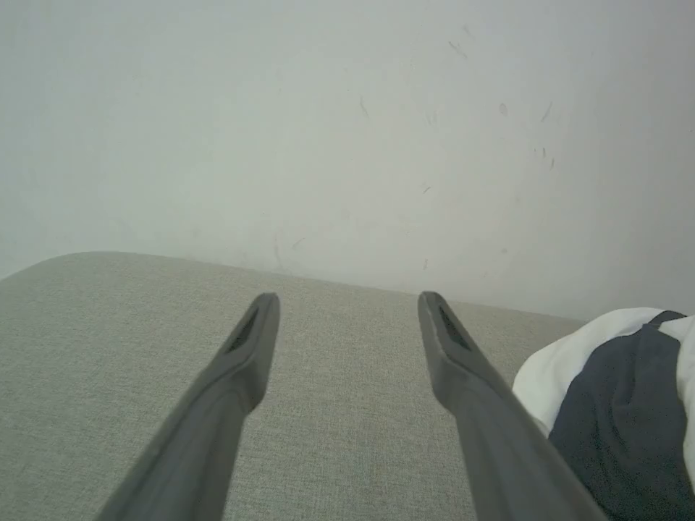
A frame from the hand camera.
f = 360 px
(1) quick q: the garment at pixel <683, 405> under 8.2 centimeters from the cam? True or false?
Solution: false
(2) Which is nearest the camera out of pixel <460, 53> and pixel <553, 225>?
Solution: pixel <460, 53>
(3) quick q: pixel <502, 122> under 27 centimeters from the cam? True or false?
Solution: false
